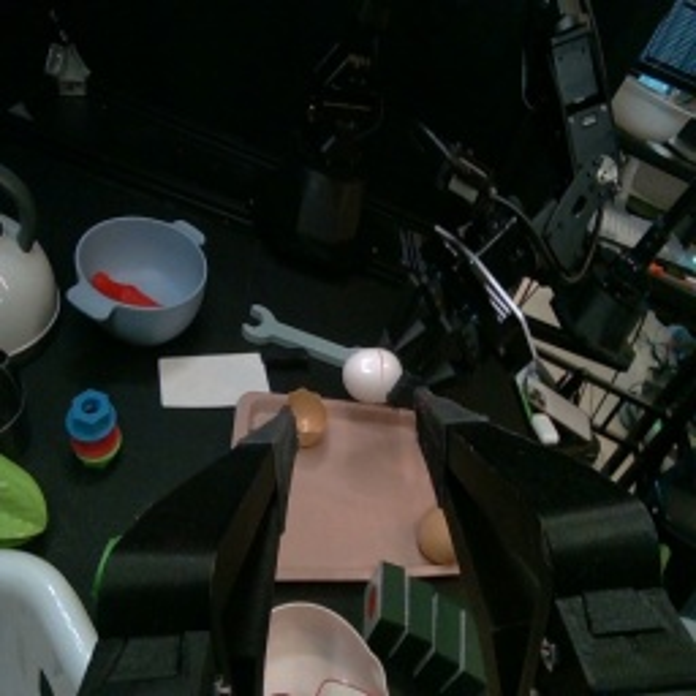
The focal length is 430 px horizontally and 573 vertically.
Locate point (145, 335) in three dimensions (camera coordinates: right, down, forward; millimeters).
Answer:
(-188, -11, 392)

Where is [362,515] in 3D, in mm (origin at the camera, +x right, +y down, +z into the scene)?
(12, 112, 386)

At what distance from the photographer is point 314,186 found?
1.914ft

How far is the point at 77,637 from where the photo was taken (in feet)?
0.563

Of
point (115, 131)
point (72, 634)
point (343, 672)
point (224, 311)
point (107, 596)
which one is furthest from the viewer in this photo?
point (115, 131)

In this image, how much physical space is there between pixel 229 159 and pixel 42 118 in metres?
0.255

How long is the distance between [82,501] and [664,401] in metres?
1.796

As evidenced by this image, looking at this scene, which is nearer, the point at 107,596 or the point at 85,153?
the point at 107,596

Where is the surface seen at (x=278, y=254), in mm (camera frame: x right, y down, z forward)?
(-97, -100, 586)

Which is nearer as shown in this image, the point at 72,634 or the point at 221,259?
the point at 72,634

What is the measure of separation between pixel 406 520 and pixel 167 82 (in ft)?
2.085

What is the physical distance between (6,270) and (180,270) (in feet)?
0.488

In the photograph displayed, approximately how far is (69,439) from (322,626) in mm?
227

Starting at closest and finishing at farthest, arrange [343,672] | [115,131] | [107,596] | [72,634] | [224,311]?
[107,596], [72,634], [343,672], [224,311], [115,131]

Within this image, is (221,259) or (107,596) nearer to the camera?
(107,596)

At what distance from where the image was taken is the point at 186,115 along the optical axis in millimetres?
710

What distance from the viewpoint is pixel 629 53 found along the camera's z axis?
2.156ft

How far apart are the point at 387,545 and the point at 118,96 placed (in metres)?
0.670

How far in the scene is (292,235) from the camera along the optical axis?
0.592m

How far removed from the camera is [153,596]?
0.069 metres

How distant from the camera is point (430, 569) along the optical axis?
370 millimetres

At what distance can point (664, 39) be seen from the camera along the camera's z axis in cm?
102.9

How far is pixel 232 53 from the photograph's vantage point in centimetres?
66.3
